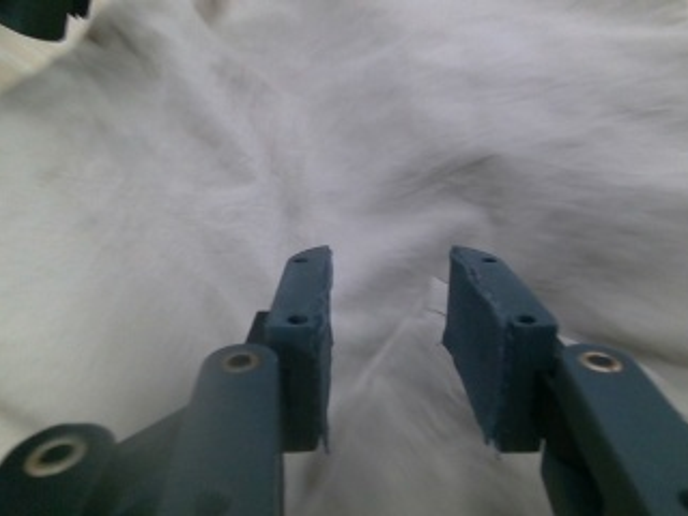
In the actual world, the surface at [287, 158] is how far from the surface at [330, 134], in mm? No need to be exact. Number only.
21

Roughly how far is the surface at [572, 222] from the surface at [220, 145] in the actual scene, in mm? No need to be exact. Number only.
141

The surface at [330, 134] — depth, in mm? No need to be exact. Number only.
195

